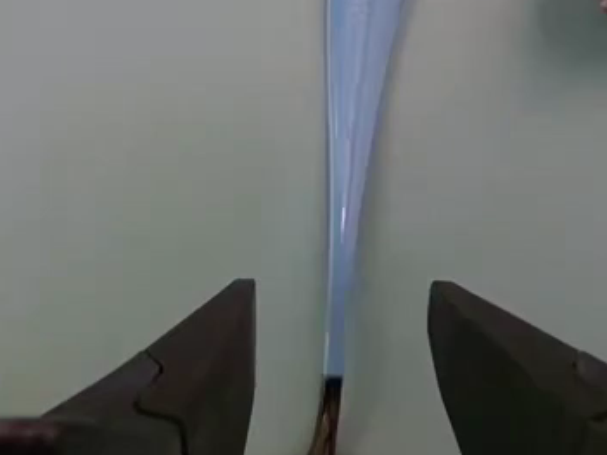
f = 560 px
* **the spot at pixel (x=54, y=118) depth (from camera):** 12.0 cm.
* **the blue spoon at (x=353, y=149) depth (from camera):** 13.1 cm.
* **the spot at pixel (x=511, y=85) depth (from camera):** 13.6 cm.
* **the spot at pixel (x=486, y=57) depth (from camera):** 13.4 cm.
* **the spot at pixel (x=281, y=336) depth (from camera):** 13.2 cm.
